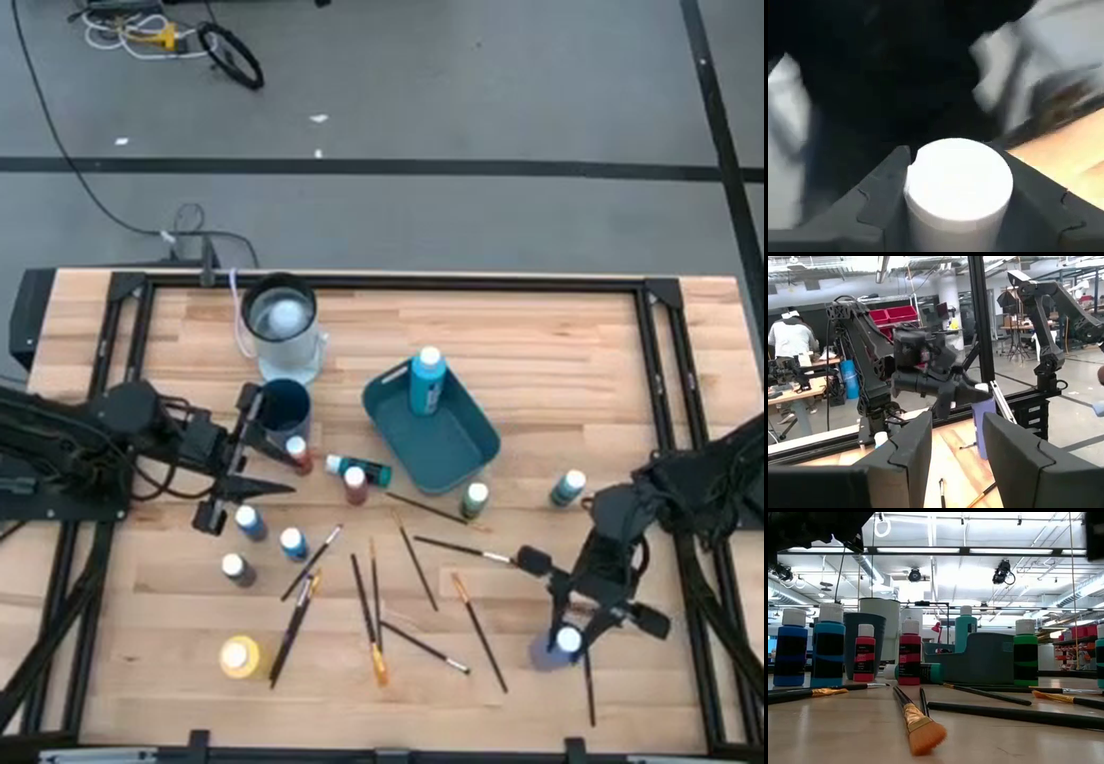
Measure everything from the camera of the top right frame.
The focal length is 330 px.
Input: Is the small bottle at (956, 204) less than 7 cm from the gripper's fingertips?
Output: yes
